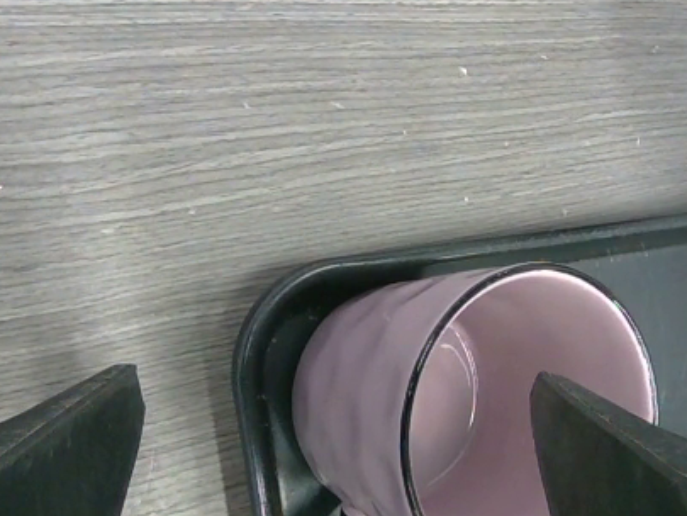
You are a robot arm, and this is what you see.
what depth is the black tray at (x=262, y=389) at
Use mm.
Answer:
227 mm
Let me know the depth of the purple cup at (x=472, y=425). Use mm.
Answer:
256 mm
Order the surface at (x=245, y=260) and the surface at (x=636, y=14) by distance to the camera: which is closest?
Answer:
the surface at (x=245, y=260)
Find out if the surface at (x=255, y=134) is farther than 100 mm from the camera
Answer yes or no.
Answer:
yes
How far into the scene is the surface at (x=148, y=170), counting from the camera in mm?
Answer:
220 mm
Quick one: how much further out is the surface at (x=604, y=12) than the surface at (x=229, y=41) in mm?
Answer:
80 mm
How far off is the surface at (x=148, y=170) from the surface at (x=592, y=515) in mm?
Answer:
169 mm
